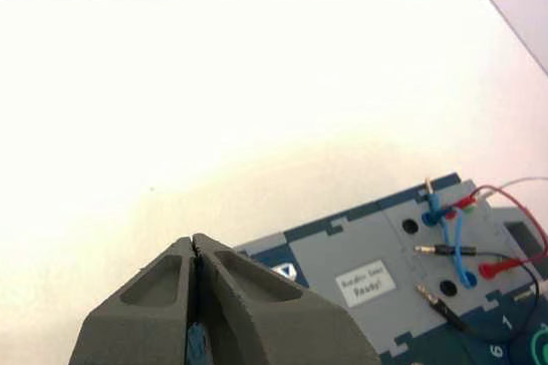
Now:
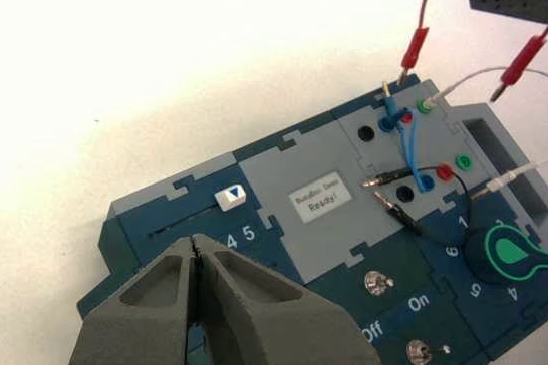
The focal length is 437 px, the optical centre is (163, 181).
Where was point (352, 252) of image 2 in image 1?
[396, 341]
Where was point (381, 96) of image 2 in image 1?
[424, 192]
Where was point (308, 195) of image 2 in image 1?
[354, 280]
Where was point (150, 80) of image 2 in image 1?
[203, 156]
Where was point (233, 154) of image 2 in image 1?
[284, 234]
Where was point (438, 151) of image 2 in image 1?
[480, 250]
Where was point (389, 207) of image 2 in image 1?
[432, 300]
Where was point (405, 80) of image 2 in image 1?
[447, 179]
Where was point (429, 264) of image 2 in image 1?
[473, 362]
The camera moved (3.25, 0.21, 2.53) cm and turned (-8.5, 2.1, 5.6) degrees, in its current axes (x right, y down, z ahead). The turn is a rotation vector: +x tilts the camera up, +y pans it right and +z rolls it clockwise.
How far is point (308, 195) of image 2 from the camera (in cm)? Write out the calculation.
Match in image 1: (354, 280)
Lens distortion: small
Without the rotation = (354, 280) rotated by (8.5, -2.1, -5.6) degrees = (337, 195)
Parallax in x = 337 - 308 = 29 px
Pixels from centre = 337 - 163 = 174 px
Depth = (focal length · move right - pixels from centre · move ahead) / parallax = (437 · 3.25 - 174 · 2.53) / 29 = (1420.25 - 440.22) / 29 = 980.03 / 29 = 33.8 cm
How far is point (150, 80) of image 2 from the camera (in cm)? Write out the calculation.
Match in image 1: (203, 156)
Lens distortion: small
Without the rotation = (203, 156) rotated by (8.5, -2.1, -5.6) degrees = (182, 87)
Parallax in x = 182 - 150 = 32 px
Pixels from centre = 182 - 163 = 19 px
Depth = (focal length · move right - pixels from centre · move ahead) / parallax = (437 · 3.25 - 19 · 2.53) / 32 = (1420.25 - 48.07) / 32 = 1372.18 / 32 = 42.9 cm
